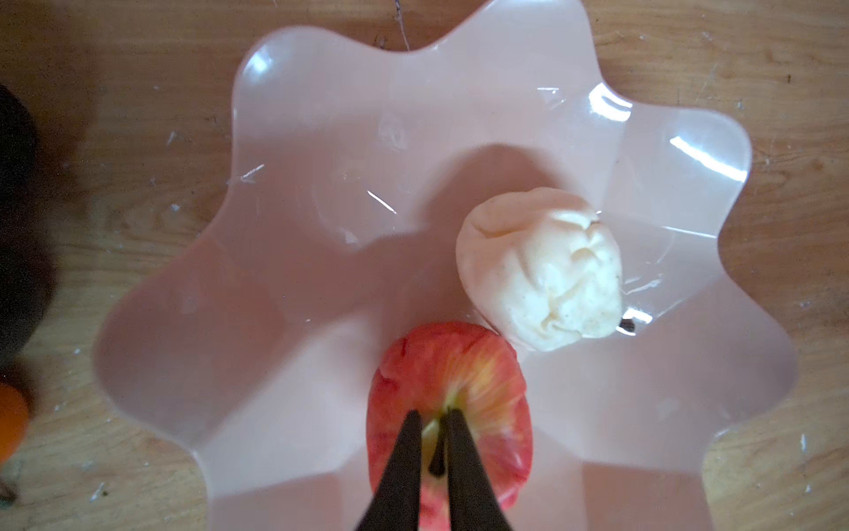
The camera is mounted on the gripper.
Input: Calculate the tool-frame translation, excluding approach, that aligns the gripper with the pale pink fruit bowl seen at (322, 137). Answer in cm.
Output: left 4.0, up 7.4
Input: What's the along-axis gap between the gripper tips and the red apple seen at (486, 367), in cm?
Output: 1.5
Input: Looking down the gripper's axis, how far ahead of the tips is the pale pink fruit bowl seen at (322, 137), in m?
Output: 0.059
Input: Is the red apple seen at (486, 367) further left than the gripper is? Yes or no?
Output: no
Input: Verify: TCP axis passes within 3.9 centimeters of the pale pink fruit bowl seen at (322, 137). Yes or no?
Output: no
